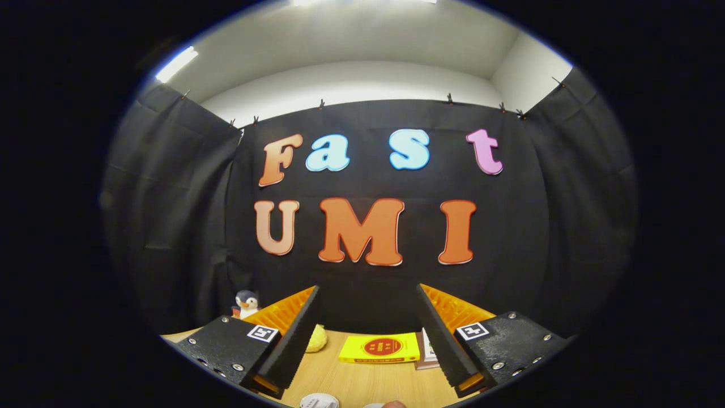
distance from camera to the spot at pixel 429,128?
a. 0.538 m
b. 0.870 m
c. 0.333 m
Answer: b
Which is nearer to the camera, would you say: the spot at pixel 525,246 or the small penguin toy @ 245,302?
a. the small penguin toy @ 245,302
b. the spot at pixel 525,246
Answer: a
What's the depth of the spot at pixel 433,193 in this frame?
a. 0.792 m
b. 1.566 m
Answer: a
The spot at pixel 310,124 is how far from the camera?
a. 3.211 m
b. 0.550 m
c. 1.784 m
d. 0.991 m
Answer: d
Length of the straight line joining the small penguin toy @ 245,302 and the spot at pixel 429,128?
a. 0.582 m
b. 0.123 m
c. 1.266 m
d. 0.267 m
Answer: c
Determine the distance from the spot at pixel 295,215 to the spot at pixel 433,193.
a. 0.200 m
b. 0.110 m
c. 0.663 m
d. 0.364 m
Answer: c
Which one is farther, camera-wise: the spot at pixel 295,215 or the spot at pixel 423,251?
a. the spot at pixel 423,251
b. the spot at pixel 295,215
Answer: b
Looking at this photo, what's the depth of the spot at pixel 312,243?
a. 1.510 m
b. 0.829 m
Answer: b
